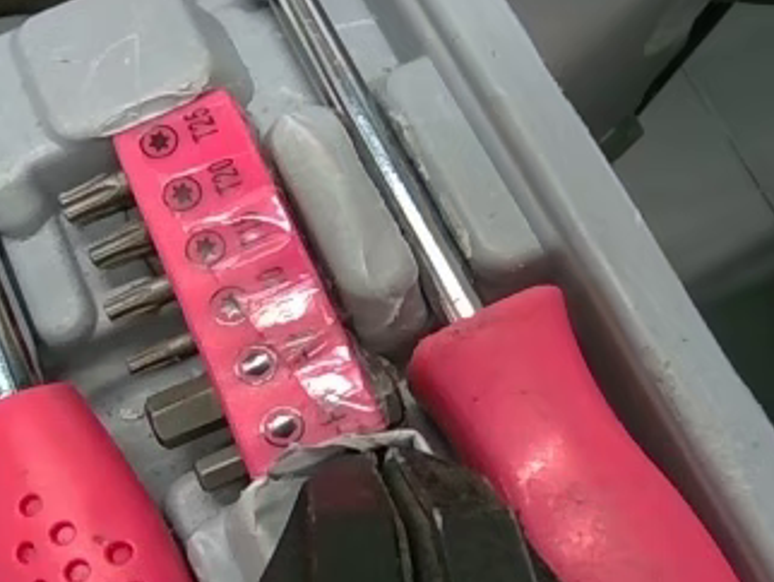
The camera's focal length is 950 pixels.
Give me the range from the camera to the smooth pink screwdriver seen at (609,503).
The picture puts the smooth pink screwdriver seen at (609,503) at a depth of 9.4 cm.
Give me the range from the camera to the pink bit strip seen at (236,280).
The picture puts the pink bit strip seen at (236,280) at a depth of 10.7 cm.
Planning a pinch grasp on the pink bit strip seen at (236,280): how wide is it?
In reality, the pink bit strip seen at (236,280) is 1.6 cm wide.
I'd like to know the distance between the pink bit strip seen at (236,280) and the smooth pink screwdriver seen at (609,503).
Measured in 3D, the distance from the pink bit strip seen at (236,280) to the smooth pink screwdriver seen at (609,503) is 4.7 cm.
